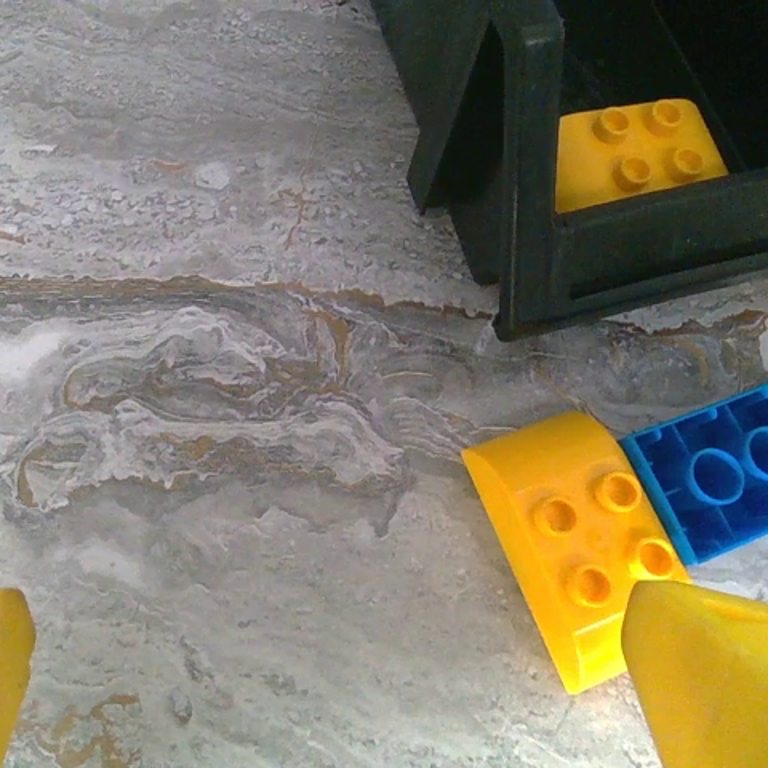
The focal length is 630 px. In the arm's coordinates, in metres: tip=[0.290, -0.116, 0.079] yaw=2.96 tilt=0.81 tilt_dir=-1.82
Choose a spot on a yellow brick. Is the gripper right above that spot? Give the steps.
Yellow brick: pixel (580, 536)
Spot straight below the gripper: (305, 622)
Offset right in the picture ≈ 0.062 m
Offset up in the picture ≈ 0.017 m
Picture right, in the arm's axes = (cos(yaw), sin(yaw)) = (cos(2.96), sin(2.96)) = (-0.984, 0.181)
Picture up, in the arm's axes = (-sin(yaw), cos(yaw)) = (-0.181, -0.984)
Move = offset right × picture right + offset up × picture up = 0.062 × (-0.984, 0.181) + 0.017 × (-0.181, -0.984) = (-0.064, -0.006) m
Goal = tip + move = (0.290, -0.116) + (-0.064, -0.006) = (0.226, -0.122) m
Length of the move = √((-0.064)² + (-0.006)²) = 0.064 m
Lined up (within 0.02 m)? 0.064 ≥ 0.02, so no
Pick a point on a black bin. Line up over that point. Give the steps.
Black bin: pixel (660, 256)
Spot straight below the gripper: (305, 622)
Offset right in the picture ≈ 0.082 m
Offset up in the picture ≈ 0.080 m
Picture right, in the arm's axes = (cos(yaw), sin(yaw)) = (cos(2.96), sin(2.96)) = (-0.984, 0.181)
Picture up, in the arm's axes = (-sin(yaw), cos(yaw)) = (-0.181, -0.984)
Move = offset right × picture right + offset up × picture up = 0.082 × (-0.984, 0.181) + 0.080 × (-0.181, -0.984) = (-0.095, -0.064) m
Goal = tip + move = (0.290, -0.116) + (-0.095, -0.064) = (0.195, -0.180) m
Length of the move = √((-0.095)² + (-0.064)²) = 0.115 m
Lined up before the move (within 0.02 m)? 0.115 ≥ 0.02, so no
